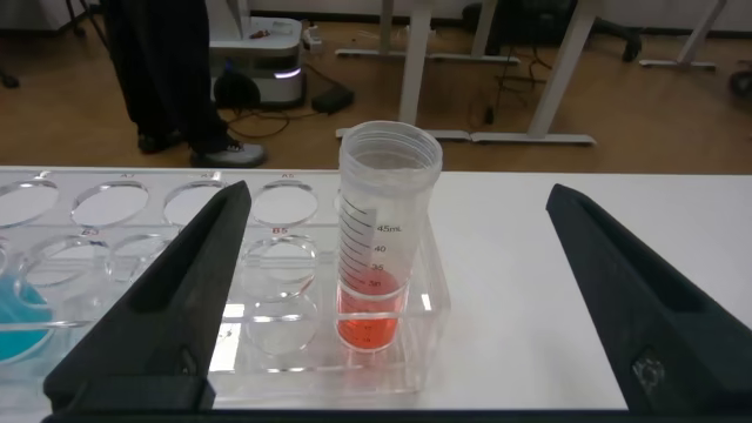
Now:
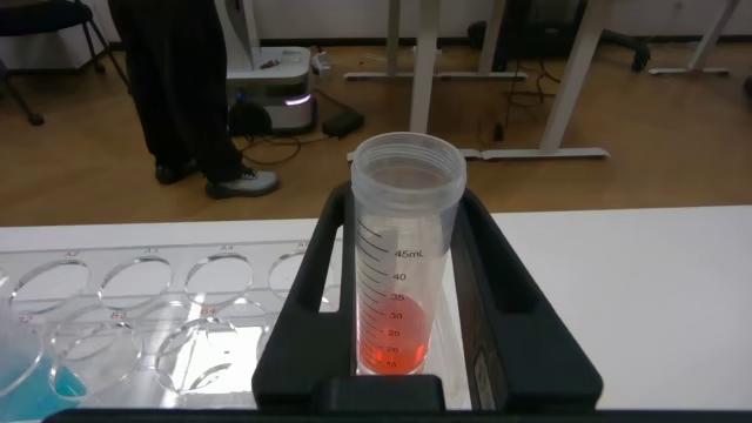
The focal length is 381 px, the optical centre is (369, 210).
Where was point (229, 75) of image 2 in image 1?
[215, 45]
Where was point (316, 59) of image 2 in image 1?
[307, 33]
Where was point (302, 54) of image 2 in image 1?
[293, 26]
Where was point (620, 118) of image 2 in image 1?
[609, 107]
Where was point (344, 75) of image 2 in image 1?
[336, 52]
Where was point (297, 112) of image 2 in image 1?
[287, 85]
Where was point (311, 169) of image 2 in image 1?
[299, 144]
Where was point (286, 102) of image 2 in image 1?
[275, 75]
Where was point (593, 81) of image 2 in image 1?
[585, 70]
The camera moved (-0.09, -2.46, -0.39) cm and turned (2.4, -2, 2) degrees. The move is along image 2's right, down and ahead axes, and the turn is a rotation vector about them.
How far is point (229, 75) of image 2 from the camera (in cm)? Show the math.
In image 1: (215, 45)
Lens distortion: small
With the camera's turn undone = (215, 45) rotated by (-2.4, 2, -2) degrees = (227, 71)
Disparity in y = 71 - 75 = -4 px, too small to triangulate
Depth: about 165.1 cm
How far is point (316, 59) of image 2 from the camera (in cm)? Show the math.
In image 1: (307, 33)
Lens distortion: small
With the camera's turn undone = (307, 33) rotated by (-2.4, 2, -2) degrees = (316, 55)
Disparity in y = 55 - 59 = -4 px, too small to triangulate
Depth: about 240.2 cm
